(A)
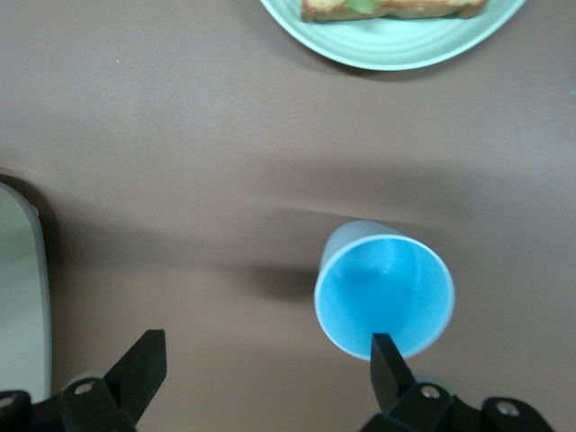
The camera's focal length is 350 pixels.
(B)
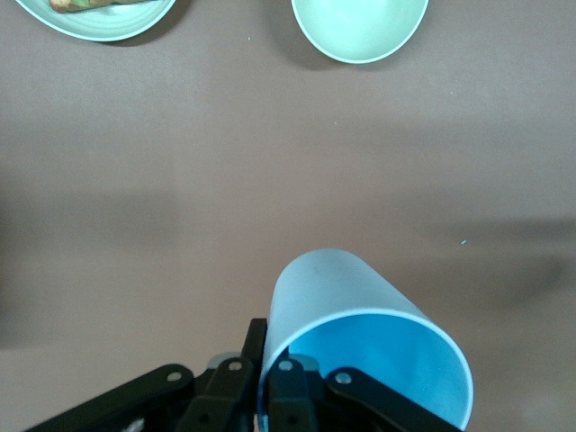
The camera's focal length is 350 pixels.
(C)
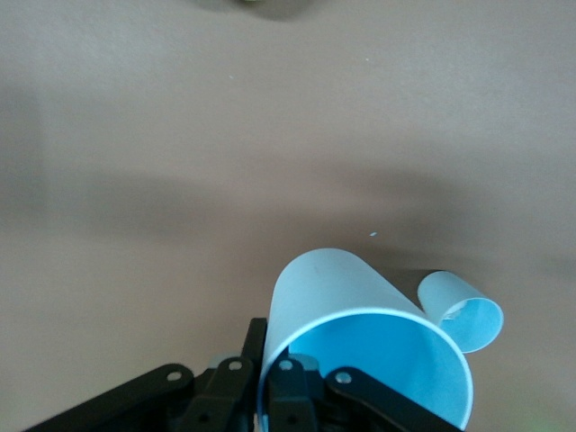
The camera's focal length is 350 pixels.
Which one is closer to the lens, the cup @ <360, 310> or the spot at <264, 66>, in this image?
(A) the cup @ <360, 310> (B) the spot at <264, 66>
A
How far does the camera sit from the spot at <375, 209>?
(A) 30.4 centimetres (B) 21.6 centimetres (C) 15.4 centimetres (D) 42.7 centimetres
D
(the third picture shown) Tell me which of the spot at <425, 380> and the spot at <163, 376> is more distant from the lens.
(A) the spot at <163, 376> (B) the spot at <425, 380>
B
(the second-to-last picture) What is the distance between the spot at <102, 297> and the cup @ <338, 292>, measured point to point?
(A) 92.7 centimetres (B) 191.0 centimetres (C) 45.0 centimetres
C
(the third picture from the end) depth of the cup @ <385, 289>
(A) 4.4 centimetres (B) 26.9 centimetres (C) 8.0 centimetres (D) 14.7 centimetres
B
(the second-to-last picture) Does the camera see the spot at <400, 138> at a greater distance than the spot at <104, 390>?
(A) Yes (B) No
B
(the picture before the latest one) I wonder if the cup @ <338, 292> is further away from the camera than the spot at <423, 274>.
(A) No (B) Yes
A
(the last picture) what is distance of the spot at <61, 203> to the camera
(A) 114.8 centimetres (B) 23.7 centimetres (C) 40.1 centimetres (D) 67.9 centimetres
C
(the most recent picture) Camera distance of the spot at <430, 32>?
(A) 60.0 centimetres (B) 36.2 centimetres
B
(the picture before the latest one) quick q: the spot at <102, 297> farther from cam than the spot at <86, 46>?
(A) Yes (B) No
A
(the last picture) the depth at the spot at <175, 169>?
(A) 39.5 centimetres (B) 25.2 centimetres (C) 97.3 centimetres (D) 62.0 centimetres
A
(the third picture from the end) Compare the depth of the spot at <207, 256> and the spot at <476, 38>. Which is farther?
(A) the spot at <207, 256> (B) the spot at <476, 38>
A
